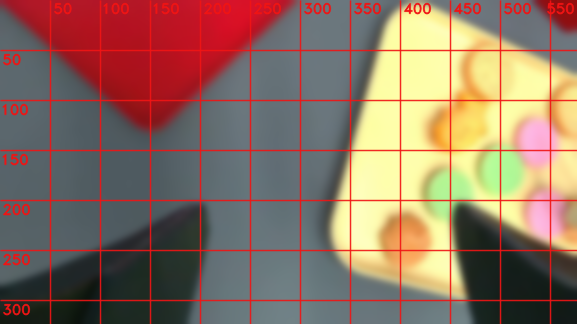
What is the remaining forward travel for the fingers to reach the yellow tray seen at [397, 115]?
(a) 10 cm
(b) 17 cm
b
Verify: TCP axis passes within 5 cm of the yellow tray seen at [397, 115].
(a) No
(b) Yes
a
